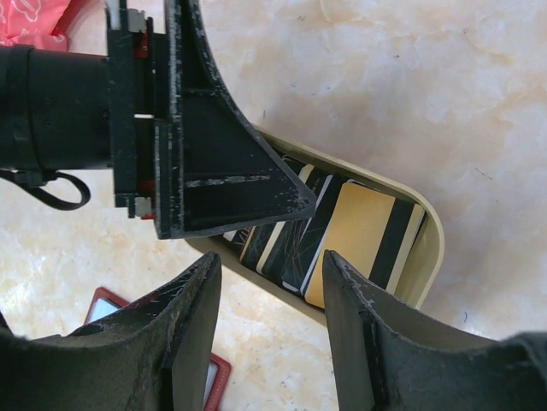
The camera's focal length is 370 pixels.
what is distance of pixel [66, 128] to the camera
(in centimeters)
Approx. 16 centimeters
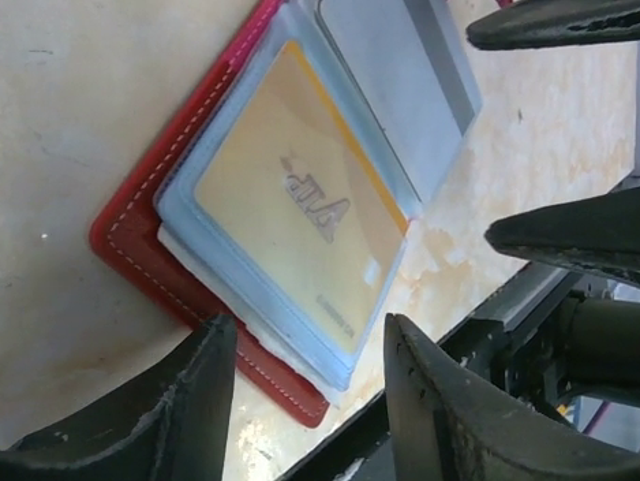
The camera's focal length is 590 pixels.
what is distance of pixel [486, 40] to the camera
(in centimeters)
Approx. 16 centimeters
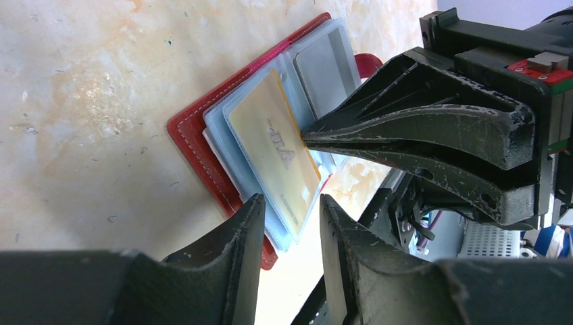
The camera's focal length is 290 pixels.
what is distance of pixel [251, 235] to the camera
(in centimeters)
Approx. 10 centimeters
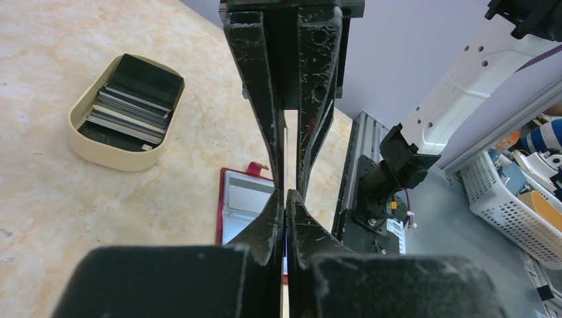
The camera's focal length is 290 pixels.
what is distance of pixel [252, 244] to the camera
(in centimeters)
Approx. 8 centimeters
